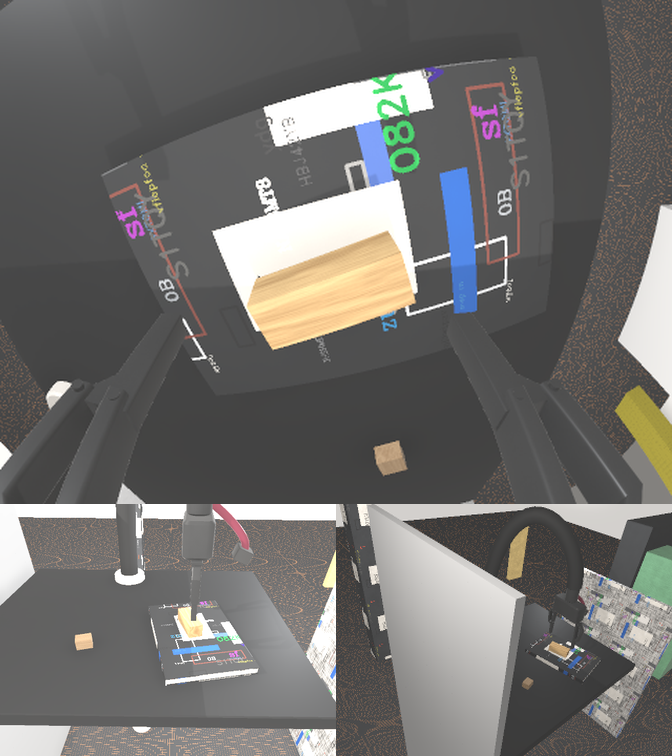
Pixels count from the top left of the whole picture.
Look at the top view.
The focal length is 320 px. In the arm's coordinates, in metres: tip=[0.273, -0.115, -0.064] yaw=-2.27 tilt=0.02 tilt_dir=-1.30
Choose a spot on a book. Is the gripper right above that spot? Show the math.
Book: at (340, 189)
Going straight down, the gripper lands at: (315, 295)
Offset right in the picture ≈ 0.013 m
Offset up in the picture ≈ 0.042 m
Picture right, in the arm's axes = (cos(yaw), sin(yaw)) = (cos(-2.27), sin(-2.27)) = (-0.644, -0.765)
Picture up, in the arm's axes = (-sin(yaw), cos(yaw)) = (0.765, -0.644)
Move = offset right × picture right + offset up × picture up = 0.013 × (-0.644, -0.765) + 0.042 × (0.765, -0.644) = (0.024, -0.037) m
New position = tip + move = (0.273, -0.115) + (0.024, -0.037) = (0.297, -0.152) m
Length of the move = √(0.024² + (-0.037)²) = 0.044 m
Lined up (within 0.02 m)? 0.044 ≥ 0.02, so no
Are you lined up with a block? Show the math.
Block: at (331, 292)
Going straight down, the gripper lands at: (315, 295)
Offset right in the picture ≈ 0.007 m
Offset up in the picture ≈ 0.002 m
Picture right, in the arm's axes = (cos(yaw), sin(yaw)) = (cos(-2.27), sin(-2.27)) = (-0.644, -0.765)
Picture up, in the arm's axes = (-sin(yaw), cos(yaw)) = (0.765, -0.644)
Move = offset right × picture right + offset up × picture up = 0.007 × (-0.644, -0.765) + 0.002 × (0.765, -0.644) = (-0.003, -0.007) m
New position = tip + move = (0.273, -0.115) + (-0.003, -0.007) = (0.270, -0.122) m
Length of the move = √((-0.003)² + (-0.007)²) = 0.008 m
Lined up (within 0.02 m)? 0.008 < 0.02, so yes
